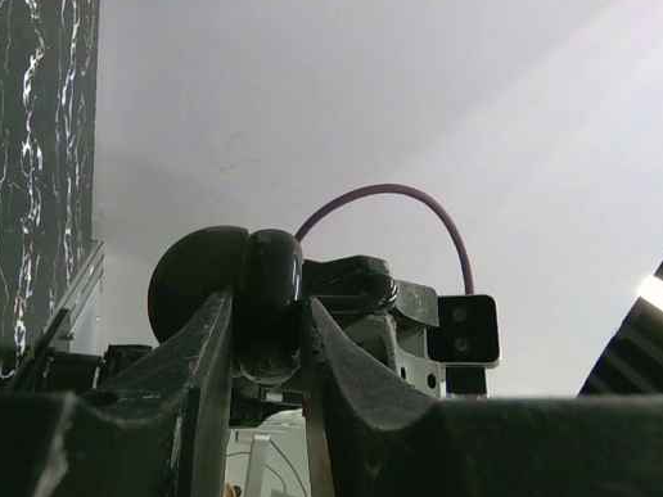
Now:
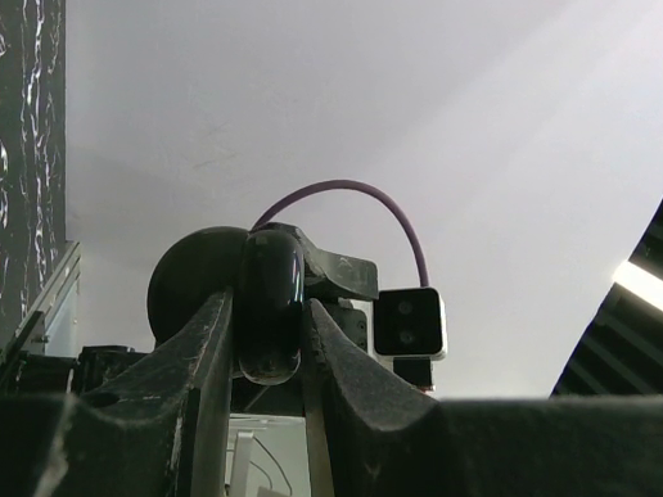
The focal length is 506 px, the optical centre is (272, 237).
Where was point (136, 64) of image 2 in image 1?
[166, 68]
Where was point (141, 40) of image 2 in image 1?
[172, 44]
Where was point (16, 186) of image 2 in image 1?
[48, 186]
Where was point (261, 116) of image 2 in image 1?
[287, 120]
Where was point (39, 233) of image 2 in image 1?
[67, 231]
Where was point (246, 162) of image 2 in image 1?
[271, 166]
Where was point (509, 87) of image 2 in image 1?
[537, 97]
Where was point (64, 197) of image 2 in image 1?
[92, 196]
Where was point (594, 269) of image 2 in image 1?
[619, 281]
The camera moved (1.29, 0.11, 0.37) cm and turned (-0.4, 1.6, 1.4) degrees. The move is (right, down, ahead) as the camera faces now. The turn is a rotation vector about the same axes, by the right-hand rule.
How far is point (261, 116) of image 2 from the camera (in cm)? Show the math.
Match in image 1: (287, 120)
Lens distortion: small
With the camera's turn undone = (287, 120) rotated by (0.4, -1.6, -1.4) degrees = (270, 116)
Parallax in x = 270 - 261 = 9 px, too small to triangulate
Depth by eye: about 72.4 cm
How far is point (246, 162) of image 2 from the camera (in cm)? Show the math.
Match in image 1: (271, 166)
Lens distortion: small
With the camera's turn undone = (271, 166) rotated by (0.4, -1.6, -1.4) degrees = (255, 163)
Parallax in x = 255 - 246 = 9 px, too small to triangulate
Depth by eye: about 74.7 cm
